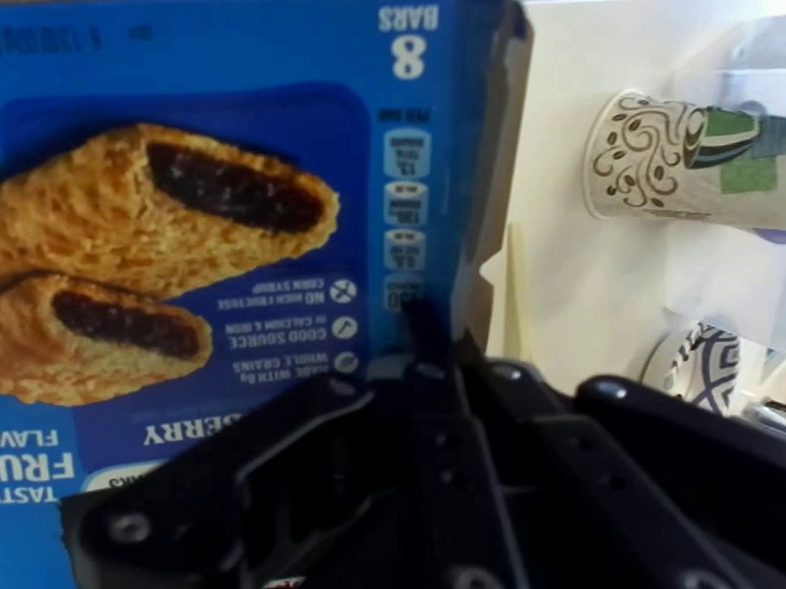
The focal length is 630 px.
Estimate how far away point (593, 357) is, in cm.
49.6
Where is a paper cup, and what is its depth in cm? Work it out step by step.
Pixel: (691, 162)
Edge pixels: (705, 220), (713, 107)
Apparent size = sqrt((713 - 705)**2 + (220 - 107)**2) = 113 px
True size ~ 6.6 cm
Distance = focal length * true size / apparent size = 630 * 6.6 / 113 = 36.8 cm
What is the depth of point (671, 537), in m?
0.07
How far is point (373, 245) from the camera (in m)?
0.16
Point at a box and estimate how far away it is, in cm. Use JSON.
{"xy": [165, 193], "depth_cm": 15.4}
